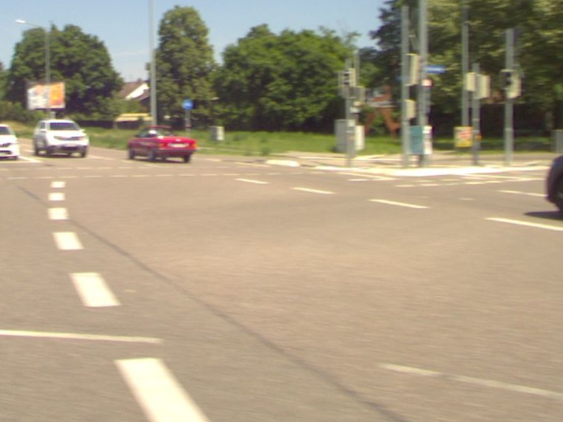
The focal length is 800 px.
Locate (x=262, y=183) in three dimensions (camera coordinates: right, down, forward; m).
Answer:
(-0.50, -0.66, 20.04)

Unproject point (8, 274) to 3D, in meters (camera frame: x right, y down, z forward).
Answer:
(-2.69, 0.63, 7.61)

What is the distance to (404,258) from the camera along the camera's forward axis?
9338mm

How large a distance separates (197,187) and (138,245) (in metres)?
8.86

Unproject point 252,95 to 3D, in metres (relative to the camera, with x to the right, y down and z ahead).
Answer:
(-2.95, -10.82, 78.65)

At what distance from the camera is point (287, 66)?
255ft

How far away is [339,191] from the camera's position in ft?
60.0

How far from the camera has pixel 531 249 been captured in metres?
10.5

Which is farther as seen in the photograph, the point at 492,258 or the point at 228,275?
the point at 492,258

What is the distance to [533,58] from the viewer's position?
4027 centimetres

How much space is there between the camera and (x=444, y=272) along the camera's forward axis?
28.1ft

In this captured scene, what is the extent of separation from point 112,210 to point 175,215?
3.93ft

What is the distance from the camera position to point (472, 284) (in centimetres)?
804

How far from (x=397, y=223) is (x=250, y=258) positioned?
4204 mm

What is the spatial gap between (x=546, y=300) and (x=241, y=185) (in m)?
12.3

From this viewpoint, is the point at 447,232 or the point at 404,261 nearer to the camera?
the point at 404,261

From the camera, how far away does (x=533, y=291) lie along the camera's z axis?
785 centimetres

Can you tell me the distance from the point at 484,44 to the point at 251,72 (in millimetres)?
37643

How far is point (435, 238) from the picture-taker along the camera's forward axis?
11.1 m

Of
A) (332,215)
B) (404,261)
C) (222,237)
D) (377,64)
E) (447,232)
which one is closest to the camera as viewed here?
(404,261)

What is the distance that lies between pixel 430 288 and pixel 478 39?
1634 inches

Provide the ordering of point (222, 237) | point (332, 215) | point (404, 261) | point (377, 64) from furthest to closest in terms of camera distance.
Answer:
point (377, 64) > point (332, 215) > point (222, 237) > point (404, 261)

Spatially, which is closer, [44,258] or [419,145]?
[44,258]
